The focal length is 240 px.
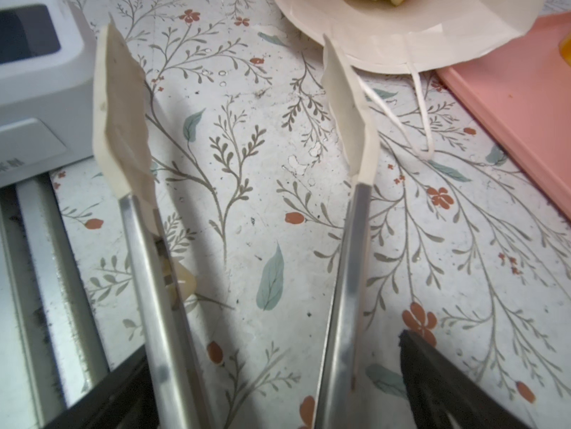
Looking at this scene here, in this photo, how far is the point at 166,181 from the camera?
0.14 metres

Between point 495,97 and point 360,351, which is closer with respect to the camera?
point 360,351

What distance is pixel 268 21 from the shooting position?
0.22 meters

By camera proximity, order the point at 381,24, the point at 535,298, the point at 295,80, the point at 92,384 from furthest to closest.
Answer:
the point at 381,24, the point at 295,80, the point at 535,298, the point at 92,384

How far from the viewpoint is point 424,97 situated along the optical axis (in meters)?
0.18

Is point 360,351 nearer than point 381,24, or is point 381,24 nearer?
point 360,351

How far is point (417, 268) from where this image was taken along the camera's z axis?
0.416ft

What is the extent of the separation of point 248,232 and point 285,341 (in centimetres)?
5.3

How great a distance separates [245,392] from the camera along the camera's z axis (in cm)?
10.0

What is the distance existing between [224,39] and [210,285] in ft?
0.63

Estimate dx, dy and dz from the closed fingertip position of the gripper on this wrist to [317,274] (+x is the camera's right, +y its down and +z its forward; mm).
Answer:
(16, -20, 27)

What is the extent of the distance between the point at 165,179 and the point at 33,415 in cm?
10.4

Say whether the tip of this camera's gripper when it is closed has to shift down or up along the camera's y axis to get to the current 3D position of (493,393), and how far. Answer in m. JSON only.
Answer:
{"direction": "down", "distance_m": 0.025}

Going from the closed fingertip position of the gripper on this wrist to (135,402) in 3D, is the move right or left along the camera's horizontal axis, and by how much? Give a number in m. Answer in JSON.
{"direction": "left", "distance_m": 0.047}

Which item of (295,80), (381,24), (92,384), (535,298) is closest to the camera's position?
(92,384)

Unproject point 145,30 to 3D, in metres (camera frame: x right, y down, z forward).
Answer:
(-0.118, -0.144, 0.198)

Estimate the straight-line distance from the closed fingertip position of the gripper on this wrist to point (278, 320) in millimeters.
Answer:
17

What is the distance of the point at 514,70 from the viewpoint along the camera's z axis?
0.668ft

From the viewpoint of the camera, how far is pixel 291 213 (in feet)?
0.45

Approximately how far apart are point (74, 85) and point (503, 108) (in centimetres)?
27.7

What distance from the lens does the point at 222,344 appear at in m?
0.11

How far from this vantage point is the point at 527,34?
0.23m

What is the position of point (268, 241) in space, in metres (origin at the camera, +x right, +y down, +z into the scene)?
(-0.009, 0.013, 0.128)

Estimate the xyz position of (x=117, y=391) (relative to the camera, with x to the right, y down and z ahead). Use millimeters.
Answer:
(-46, 46, 68)

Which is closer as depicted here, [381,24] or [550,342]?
[550,342]

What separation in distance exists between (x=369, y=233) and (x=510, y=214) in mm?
92
